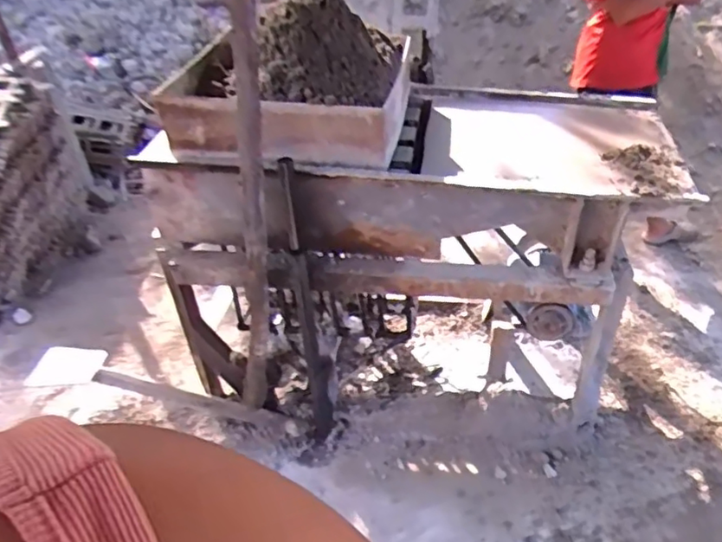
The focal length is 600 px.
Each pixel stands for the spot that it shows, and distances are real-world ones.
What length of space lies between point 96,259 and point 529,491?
1.936m

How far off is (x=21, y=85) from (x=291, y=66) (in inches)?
61.64

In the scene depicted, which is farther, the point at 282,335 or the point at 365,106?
the point at 282,335

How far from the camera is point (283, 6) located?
132.1 cm

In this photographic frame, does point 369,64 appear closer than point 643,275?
Yes

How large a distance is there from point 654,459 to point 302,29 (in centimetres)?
146.4

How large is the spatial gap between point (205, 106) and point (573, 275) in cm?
86.0

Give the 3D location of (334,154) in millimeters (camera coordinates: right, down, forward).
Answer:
(-48, -244, 1286)

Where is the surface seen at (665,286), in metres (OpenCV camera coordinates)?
(1.192, 0.058, 2.187)

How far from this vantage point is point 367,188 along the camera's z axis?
4.348 ft

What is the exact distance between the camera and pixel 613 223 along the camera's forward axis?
1242 millimetres

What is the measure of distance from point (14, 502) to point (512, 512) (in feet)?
5.069

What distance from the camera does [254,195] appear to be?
121.9 cm

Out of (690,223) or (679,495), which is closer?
(679,495)

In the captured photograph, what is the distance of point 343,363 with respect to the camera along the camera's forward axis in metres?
1.967

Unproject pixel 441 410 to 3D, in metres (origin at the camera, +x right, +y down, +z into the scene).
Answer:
(0.242, 0.410, 1.723)

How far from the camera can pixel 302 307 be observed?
1481 mm

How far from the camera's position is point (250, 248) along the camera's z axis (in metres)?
1.313

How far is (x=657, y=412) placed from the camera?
1735 millimetres

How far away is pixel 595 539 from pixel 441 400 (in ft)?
1.874

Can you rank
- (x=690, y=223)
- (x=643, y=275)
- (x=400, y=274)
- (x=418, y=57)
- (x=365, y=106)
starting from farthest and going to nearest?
(x=690, y=223) → (x=643, y=275) → (x=418, y=57) → (x=400, y=274) → (x=365, y=106)

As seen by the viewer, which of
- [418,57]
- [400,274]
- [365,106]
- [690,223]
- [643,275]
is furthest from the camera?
[690,223]

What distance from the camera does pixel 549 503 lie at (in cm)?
151.8
